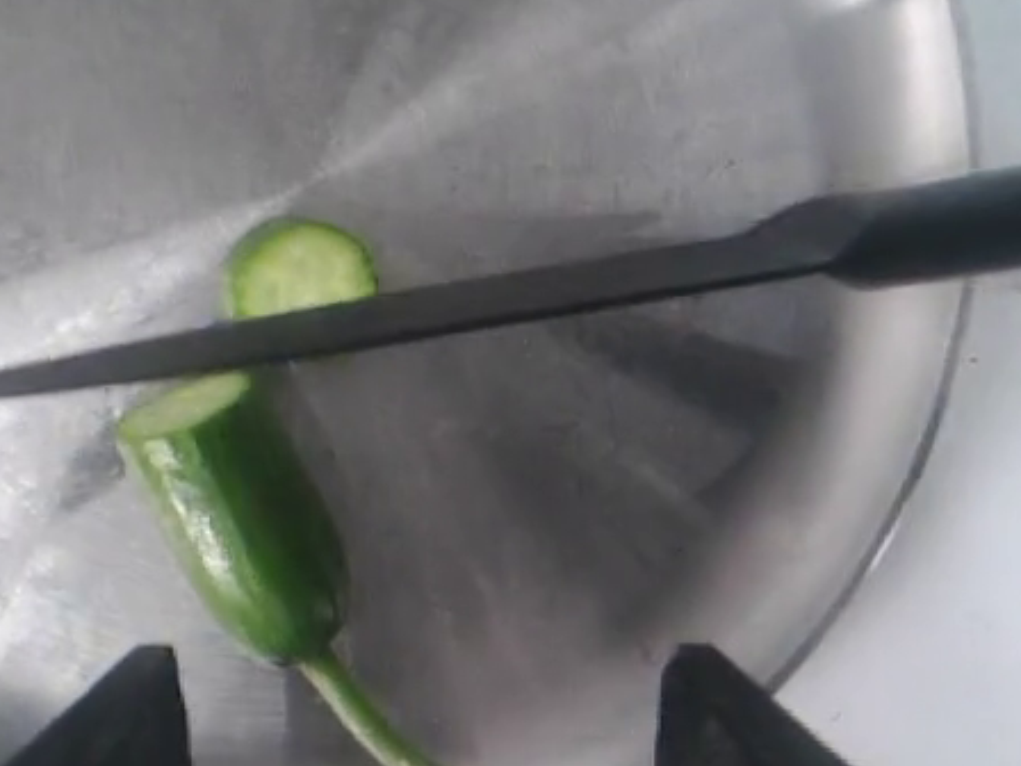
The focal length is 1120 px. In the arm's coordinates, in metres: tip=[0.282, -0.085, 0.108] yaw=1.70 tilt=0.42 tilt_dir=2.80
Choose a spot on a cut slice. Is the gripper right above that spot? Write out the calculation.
Cut slice: pixel (297, 267)
Spot straight below the gripper: (340, 624)
Offset right in the picture ≈ -0.006 m
Offset up in the picture ≈ 0.061 m
Picture right, in the arm's axes = (cos(yaw), sin(yaw)) = (cos(1.70), sin(1.70)) = (-0.129, 0.992)
Picture up, in the arm's axes = (-sin(yaw), cos(yaw)) = (-0.992, -0.129)
Move = offset right * picture right + offset up * picture up = -0.006 * (-0.129, 0.992) + 0.061 * (-0.992, -0.129) = (-0.060, -0.014) m
New position = tip + move = (0.282, -0.085) + (-0.060, -0.014) = (0.222, -0.099) m
Distance to move = sqrt((-0.060)^2 + (-0.014)^2) = 0.062 m
Lined up (within 0.02 m)? 0.062 >= 0.02, so no
